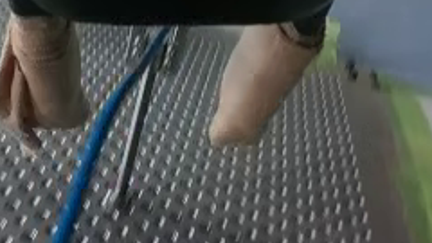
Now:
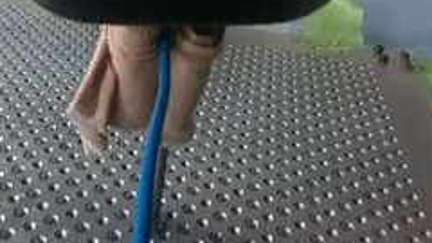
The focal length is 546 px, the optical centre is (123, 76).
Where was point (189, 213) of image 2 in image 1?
[154, 194]
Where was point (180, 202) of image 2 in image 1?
[147, 183]
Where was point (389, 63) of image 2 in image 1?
[358, 79]
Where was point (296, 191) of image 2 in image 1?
[254, 185]
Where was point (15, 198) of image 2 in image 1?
out of view
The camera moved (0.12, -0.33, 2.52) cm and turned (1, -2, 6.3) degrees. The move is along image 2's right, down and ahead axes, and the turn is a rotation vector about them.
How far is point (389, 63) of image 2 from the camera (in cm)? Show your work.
Same point in image 1: (358, 79)
Lens distortion: small
Without the rotation = (358, 79) rotated by (-1, 2, -6.3) degrees = (380, 61)
Shift in x = 380 - 389 = -9 px, too small to triangulate
Depth by eye: about 63.7 cm
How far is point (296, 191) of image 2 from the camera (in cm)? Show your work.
Same point in image 1: (254, 185)
Lens distortion: small
Without the rotation = (254, 185) rotated by (-1, 2, -6.3) degrees = (287, 180)
Shift in y = 180 - 191 = -11 px
Pixels from centre = 180 - 76 = 104 px
Depth = (focal length * move down - pixels from centre * move ahead) / shift = (546 * (-0.33) - 104 * 2.52) / (-11) = (-180.18 - 262.08) / (-11) = -442.26 / (-11) = 40.2 cm
